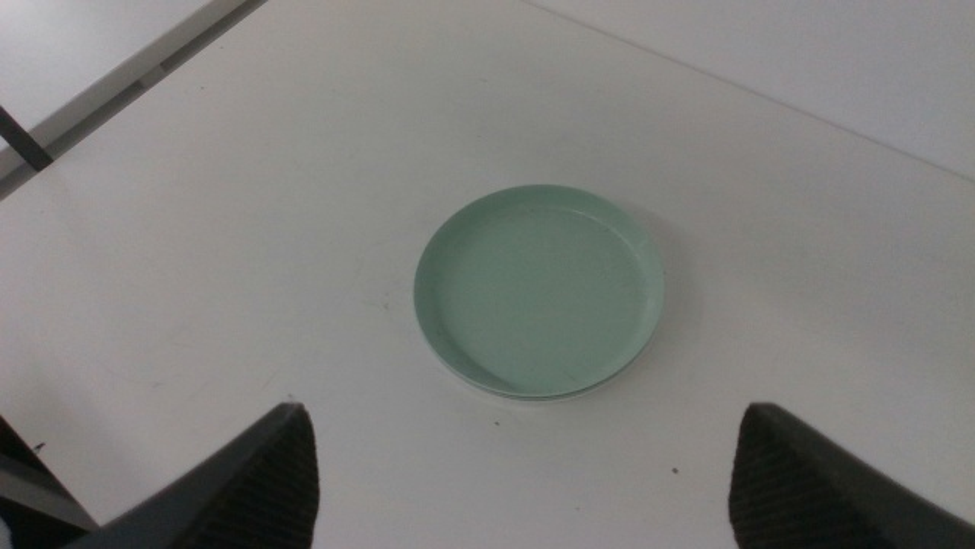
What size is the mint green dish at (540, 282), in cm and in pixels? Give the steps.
True size ≈ 18.6 cm
Edges: (415, 292), (661, 292)
Size in the image = 661 - 415 = 246 px
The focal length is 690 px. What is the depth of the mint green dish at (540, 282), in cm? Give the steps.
Distance = focal length * true size / size in the image = 690 * 18.6 / 246 = 52.2 cm
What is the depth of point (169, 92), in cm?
71.4
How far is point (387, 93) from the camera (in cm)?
67.6
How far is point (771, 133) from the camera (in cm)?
60.4
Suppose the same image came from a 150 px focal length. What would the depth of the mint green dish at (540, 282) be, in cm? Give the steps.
Distance = focal length * true size / size in the image = 150 * 18.6 / 246 = 11.3 cm
